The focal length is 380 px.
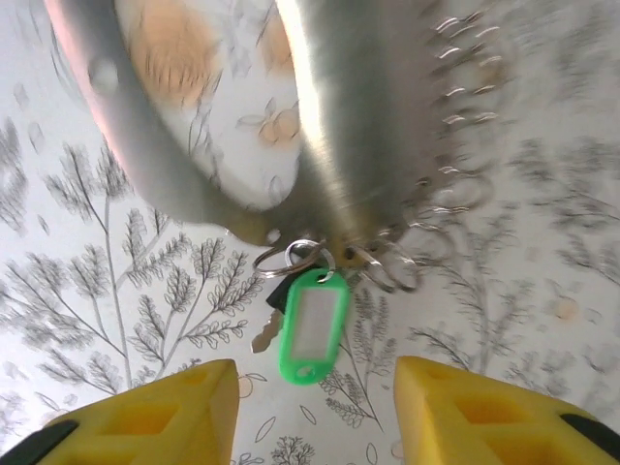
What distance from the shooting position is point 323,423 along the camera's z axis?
0.505 feet

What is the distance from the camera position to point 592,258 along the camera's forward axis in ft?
0.48

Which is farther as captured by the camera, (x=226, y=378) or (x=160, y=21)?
(x=160, y=21)

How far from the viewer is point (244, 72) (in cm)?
12.4

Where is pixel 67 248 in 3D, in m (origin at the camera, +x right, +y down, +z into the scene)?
(-0.086, 0.006, 0.132)

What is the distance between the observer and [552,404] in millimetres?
66

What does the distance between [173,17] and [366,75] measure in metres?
0.07

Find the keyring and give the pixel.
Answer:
[329, 145]

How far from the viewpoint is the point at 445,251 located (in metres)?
0.14

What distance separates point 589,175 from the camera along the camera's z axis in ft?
0.46

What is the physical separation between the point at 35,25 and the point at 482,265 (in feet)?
0.57

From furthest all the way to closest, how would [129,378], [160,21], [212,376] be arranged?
[129,378], [160,21], [212,376]

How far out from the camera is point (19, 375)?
14.1 cm

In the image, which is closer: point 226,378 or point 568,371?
point 226,378

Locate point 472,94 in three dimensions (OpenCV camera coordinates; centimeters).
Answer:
(5.5, -4.8, 13.0)

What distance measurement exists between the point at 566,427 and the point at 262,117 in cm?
11.3

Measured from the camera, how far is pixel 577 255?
0.480 feet

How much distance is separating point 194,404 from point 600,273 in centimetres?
15.8
